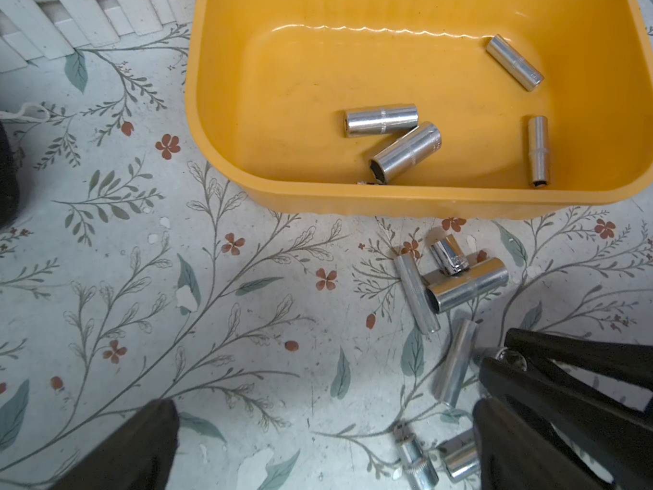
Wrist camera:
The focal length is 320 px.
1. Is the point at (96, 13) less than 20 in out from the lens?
yep
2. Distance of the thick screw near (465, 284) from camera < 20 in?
yep
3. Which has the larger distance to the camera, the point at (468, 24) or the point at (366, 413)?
point at (468, 24)
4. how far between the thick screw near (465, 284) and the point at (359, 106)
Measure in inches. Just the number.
5.2
